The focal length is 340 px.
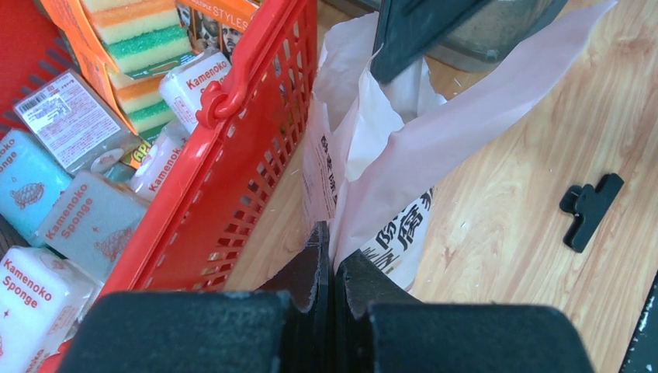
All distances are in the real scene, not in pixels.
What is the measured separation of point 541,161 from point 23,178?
549 mm

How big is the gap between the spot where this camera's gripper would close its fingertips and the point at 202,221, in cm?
12.6

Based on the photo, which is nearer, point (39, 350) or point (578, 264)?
point (39, 350)

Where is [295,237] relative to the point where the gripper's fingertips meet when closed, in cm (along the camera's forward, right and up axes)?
(24.9, -4.6, -3.9)

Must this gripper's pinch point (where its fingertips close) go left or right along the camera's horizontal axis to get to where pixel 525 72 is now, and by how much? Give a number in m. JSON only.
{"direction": "right", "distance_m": 0.064}

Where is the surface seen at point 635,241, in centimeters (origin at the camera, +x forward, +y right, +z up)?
(36.8, 33.4, -5.7)

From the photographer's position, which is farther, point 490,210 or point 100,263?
point 490,210

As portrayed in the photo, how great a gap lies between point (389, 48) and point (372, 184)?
3.73 inches

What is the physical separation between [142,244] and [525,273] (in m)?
0.38

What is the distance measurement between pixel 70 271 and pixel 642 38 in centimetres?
67.2

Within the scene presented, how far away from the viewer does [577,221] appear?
372 millimetres

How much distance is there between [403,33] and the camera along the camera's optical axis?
0.556ft

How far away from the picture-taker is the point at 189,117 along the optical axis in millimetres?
270

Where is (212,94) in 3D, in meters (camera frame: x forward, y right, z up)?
(0.169, -0.062, 0.048)

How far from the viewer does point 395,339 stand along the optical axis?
0.03 meters

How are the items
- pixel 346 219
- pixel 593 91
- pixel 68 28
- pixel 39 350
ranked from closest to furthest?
pixel 346 219
pixel 39 350
pixel 68 28
pixel 593 91

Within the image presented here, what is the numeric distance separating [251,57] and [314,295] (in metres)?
0.14

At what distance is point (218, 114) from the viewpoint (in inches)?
6.71

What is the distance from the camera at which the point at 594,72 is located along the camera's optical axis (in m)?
0.41

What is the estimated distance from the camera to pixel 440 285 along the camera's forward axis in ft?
1.23

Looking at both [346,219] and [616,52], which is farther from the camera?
[616,52]

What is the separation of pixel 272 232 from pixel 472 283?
9.31 inches

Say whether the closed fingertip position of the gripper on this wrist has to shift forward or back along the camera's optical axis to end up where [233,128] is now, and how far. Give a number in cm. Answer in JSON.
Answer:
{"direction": "forward", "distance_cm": 6.4}

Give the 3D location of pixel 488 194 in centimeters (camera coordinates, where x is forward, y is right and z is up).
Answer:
(39.1, 18.0, -0.5)

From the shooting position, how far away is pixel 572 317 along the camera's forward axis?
1.170 ft

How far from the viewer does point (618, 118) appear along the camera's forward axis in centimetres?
39.7

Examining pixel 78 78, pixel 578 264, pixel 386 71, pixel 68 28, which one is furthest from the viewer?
pixel 578 264
